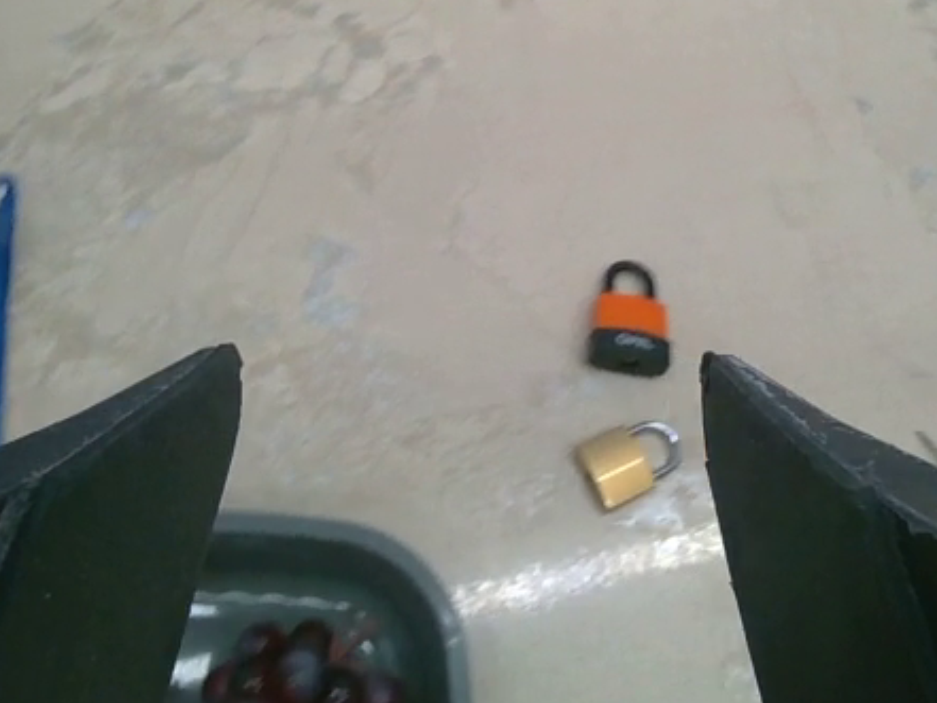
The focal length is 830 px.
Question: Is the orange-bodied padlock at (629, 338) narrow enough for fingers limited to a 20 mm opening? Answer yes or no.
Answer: No

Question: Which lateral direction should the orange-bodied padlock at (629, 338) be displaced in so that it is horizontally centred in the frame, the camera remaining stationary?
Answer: left

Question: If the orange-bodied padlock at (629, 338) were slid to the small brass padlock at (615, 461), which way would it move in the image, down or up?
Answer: down

